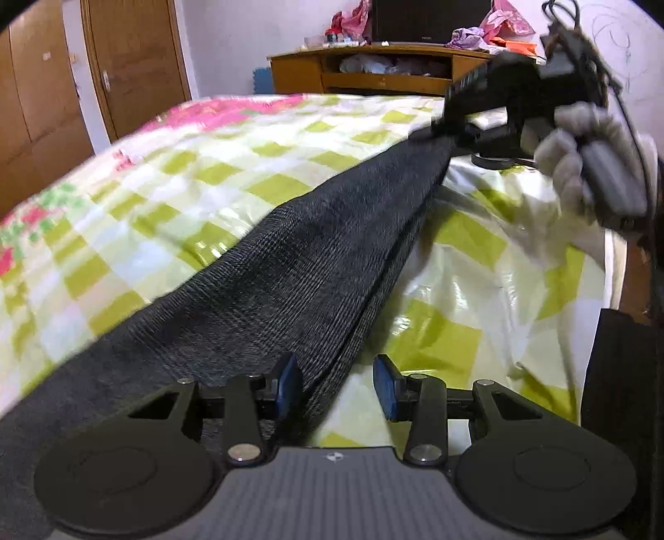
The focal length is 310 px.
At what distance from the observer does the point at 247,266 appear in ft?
0.587

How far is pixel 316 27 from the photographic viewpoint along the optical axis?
1.375 m

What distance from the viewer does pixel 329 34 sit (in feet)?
3.984

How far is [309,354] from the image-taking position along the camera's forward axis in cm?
16.3

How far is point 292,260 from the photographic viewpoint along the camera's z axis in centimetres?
19.5

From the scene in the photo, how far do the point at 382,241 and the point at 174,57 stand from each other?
10.065 ft

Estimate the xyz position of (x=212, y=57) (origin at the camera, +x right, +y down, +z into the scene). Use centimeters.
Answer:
(-103.9, -198.2, 194.5)

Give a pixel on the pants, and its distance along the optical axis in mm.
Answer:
(257,298), 179 mm

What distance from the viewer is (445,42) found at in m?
0.985

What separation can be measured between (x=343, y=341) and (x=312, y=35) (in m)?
2.035

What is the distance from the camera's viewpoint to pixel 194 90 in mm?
2276

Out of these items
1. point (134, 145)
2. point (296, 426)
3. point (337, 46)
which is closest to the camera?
point (296, 426)

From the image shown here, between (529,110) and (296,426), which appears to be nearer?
(296,426)

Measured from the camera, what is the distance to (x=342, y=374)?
0.160 m

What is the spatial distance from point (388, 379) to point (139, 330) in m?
0.149

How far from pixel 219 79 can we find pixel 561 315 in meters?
2.870

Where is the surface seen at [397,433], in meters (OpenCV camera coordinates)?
(0.033, 0.073, 0.144)

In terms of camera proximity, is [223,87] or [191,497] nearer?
[191,497]
